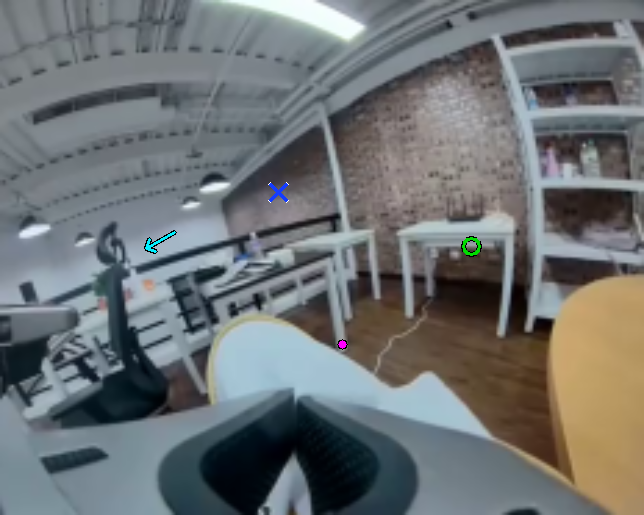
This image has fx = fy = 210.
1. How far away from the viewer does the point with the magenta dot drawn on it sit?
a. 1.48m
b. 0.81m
a. 1.48m
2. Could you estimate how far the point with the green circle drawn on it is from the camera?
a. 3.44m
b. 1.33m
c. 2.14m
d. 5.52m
b. 1.33m
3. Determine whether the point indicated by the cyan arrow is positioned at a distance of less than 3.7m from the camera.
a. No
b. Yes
a. No
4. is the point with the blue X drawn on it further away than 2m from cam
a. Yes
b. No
a. Yes
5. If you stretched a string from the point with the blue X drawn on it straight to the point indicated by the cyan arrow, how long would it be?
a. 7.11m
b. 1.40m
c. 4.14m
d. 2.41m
c. 4.14m
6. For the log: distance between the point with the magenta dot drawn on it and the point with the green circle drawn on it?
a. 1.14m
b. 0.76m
a. 1.14m
